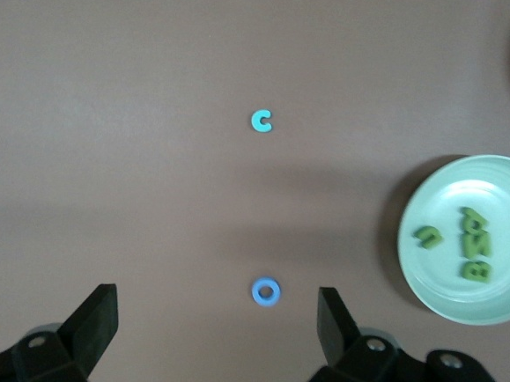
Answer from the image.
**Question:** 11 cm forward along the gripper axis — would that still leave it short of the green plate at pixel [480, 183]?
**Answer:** Yes

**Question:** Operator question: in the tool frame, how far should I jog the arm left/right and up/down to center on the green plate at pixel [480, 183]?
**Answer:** You'd move 0.296 m to the right and 0.031 m up.

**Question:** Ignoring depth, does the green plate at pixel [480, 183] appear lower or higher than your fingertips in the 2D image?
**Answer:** The green plate at pixel [480, 183] is higher in the 2D image.

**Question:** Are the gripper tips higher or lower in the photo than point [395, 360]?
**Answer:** The gripper tips are higher in the photo.

